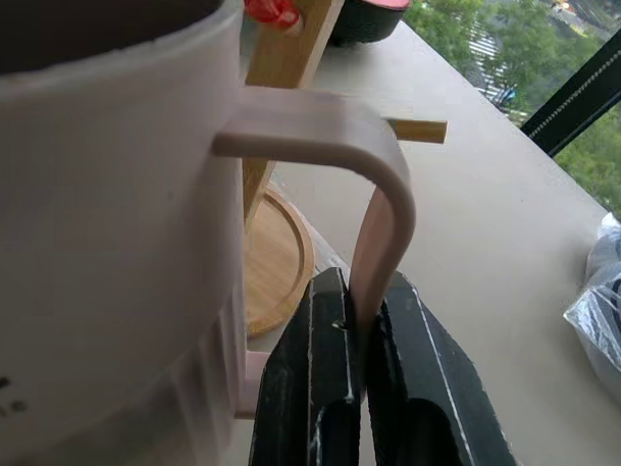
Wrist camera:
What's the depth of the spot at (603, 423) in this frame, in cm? about 29.7cm
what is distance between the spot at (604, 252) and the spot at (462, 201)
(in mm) about 147mm
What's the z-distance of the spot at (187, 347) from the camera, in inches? about 3.1in
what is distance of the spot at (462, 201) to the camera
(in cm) about 40.7cm
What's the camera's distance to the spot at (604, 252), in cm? about 39.5cm
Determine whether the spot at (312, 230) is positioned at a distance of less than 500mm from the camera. yes
